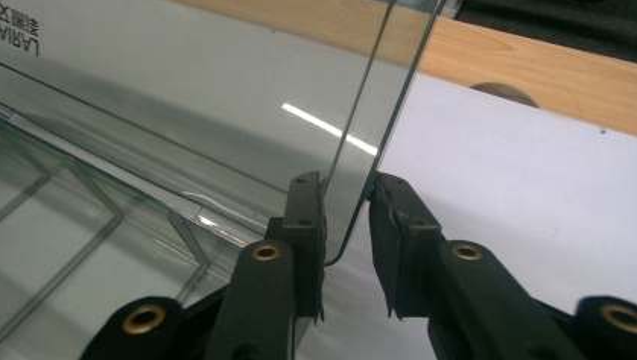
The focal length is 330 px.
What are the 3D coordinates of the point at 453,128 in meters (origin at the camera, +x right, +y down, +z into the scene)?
(0.072, -0.028, 0.176)

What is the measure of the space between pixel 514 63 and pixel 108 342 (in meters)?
0.274

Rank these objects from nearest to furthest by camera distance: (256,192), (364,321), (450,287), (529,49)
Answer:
(450,287) < (364,321) < (256,192) < (529,49)

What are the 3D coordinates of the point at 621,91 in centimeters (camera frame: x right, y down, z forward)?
(19.9, -5.8, 21.7)

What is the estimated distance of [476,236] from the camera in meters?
0.143

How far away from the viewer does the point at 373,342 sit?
121 mm

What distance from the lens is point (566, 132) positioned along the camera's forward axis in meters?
0.173

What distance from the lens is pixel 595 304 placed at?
0.191 feet

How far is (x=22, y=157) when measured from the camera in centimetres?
16.6

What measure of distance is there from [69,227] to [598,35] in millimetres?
1759

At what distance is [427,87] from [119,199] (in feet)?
0.568

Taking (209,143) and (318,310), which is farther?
(209,143)

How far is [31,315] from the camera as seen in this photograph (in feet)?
0.413

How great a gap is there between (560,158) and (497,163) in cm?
3.2

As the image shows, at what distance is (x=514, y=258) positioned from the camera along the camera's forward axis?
0.452ft

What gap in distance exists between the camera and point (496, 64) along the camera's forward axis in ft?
0.766

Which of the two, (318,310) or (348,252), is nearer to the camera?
(318,310)

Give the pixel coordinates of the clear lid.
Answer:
(224, 87)
